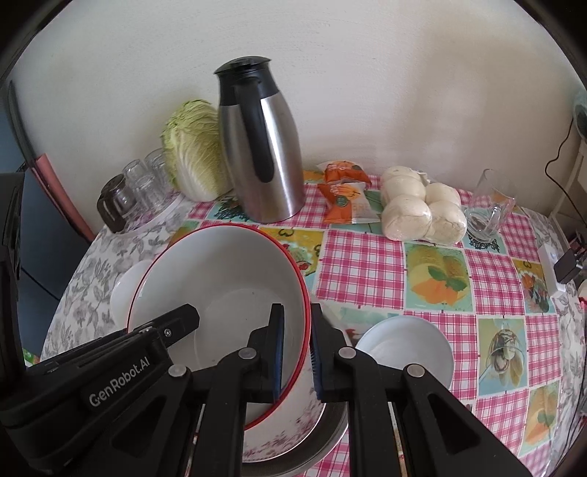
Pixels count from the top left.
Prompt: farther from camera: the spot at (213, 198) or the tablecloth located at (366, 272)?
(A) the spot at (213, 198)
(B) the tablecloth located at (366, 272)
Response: A

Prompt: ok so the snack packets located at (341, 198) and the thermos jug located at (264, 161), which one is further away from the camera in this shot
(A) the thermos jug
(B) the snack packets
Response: B

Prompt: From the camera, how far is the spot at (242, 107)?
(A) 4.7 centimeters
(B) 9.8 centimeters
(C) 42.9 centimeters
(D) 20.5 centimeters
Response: D

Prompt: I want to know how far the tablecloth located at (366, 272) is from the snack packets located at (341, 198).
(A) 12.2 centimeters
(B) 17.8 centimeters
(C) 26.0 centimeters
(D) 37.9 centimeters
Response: A

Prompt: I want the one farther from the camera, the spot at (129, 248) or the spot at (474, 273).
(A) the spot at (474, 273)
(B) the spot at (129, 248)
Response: B

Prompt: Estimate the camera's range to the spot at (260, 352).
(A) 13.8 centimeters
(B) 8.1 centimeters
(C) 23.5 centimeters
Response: B

